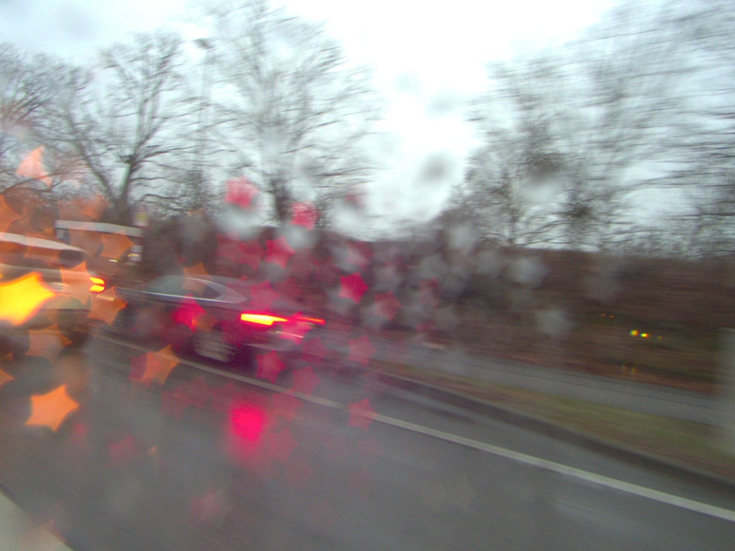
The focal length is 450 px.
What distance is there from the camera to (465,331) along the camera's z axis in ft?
38.0

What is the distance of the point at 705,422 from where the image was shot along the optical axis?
686cm

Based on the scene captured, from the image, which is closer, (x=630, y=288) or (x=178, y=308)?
(x=178, y=308)

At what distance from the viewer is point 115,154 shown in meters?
20.3

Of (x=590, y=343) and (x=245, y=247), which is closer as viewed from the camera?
(x=590, y=343)

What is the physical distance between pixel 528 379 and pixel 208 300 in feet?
19.6

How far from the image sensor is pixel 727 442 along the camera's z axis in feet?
19.2

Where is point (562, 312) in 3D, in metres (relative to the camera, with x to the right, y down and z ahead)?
(5.18, 0.95, 12.19)

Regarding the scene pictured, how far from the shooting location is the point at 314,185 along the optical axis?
1763 centimetres

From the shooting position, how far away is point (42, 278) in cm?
557

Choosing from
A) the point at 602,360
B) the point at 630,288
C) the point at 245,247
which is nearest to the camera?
the point at 602,360

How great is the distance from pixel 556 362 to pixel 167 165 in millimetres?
17400

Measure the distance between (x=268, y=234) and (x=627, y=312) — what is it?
15637 millimetres

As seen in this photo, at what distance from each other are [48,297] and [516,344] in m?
9.42

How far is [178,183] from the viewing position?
80.0ft

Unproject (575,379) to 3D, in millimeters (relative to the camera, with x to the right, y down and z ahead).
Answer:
(4053, 1970, 8929)

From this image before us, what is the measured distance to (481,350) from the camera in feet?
36.3

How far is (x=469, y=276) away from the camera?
48.2 ft

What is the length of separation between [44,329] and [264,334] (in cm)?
294

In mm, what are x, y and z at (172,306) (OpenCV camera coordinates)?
(-3480, 541, 8002)

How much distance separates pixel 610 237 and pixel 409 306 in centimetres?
3140

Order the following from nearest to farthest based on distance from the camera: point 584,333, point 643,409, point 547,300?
point 643,409
point 584,333
point 547,300

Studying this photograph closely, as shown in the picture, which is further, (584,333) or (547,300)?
(547,300)
